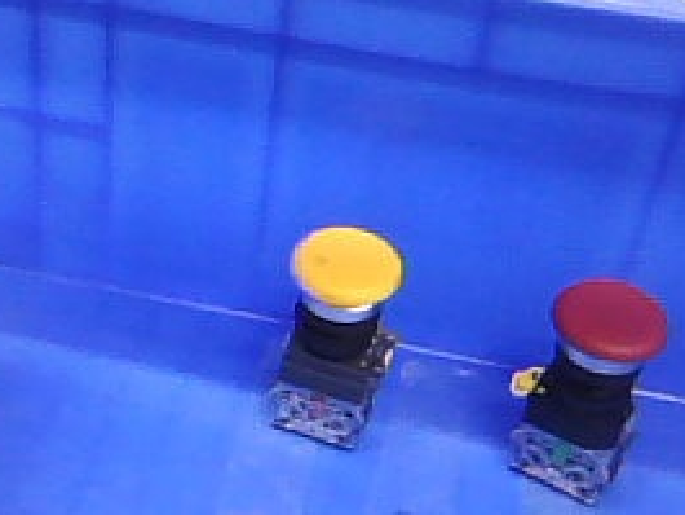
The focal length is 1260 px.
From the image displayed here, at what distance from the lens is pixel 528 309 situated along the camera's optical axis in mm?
487

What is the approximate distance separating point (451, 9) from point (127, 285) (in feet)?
0.58

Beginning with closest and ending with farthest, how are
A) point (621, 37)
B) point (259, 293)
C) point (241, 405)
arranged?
point (621, 37), point (241, 405), point (259, 293)

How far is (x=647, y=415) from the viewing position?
1.616ft

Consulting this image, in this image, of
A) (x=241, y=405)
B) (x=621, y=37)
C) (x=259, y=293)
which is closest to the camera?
(x=621, y=37)

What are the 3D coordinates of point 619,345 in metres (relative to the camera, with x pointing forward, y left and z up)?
(0.413, -0.087, -0.028)

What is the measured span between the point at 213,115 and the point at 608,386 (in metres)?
0.17

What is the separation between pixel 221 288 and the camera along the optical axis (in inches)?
19.89

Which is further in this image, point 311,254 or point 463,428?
point 463,428

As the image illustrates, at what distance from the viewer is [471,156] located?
1.488 feet

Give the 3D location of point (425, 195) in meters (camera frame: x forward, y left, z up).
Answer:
(0.466, -0.030, 0.022)

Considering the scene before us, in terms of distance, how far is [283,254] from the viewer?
1.611 feet

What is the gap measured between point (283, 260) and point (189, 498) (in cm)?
10.7

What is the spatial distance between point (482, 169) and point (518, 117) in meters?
0.02

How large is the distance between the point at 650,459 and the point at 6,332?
24.7cm

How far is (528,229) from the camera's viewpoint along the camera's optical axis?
18.38 inches

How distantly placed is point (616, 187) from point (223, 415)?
0.16 m

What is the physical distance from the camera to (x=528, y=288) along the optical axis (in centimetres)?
48.2

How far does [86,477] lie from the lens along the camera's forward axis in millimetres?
429

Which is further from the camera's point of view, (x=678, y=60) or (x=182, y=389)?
(x=182, y=389)

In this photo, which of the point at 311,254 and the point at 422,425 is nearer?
the point at 311,254

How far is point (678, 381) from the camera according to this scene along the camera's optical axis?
0.50 m

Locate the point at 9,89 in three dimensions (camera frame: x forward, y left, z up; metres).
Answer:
(0.468, 0.125, 0.063)
